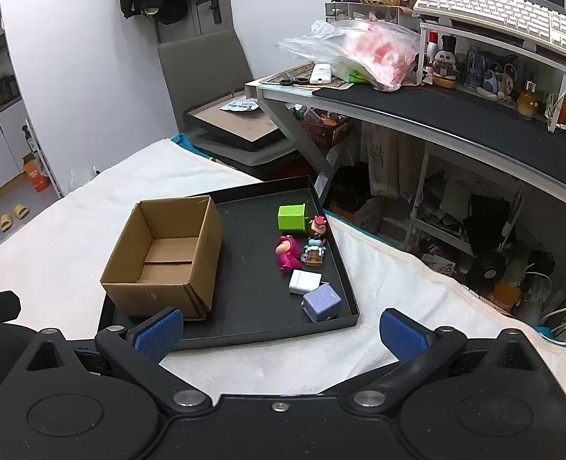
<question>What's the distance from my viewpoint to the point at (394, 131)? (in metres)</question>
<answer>0.763 m.</answer>
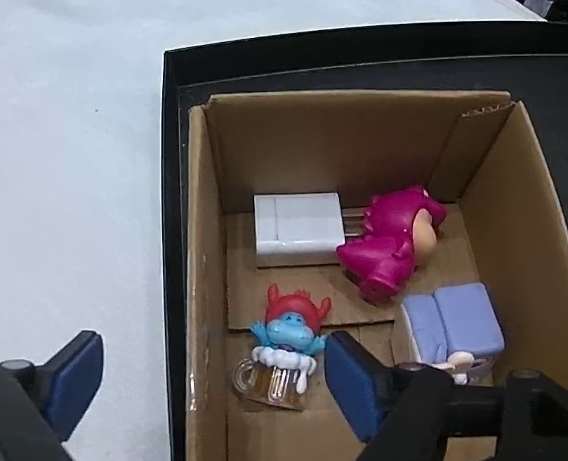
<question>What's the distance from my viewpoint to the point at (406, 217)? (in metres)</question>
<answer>0.261 m.</answer>
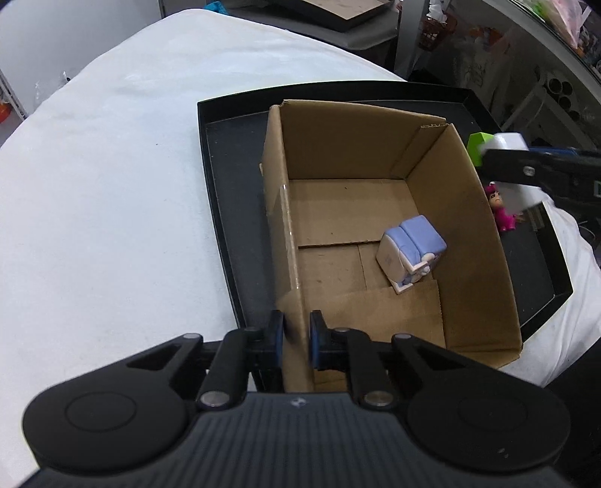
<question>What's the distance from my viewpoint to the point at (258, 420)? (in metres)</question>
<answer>0.052 m.</answer>
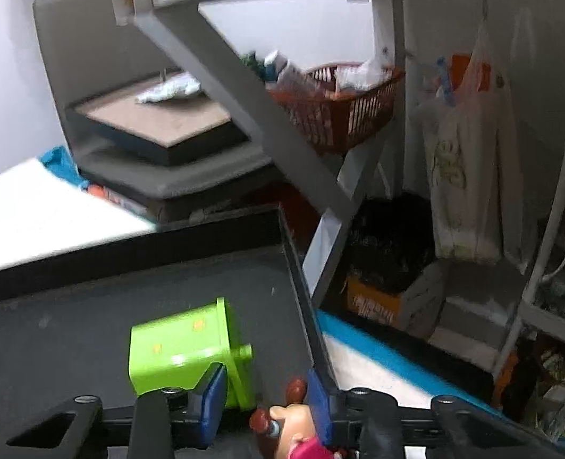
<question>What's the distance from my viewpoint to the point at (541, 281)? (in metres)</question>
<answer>0.434 m.</answer>
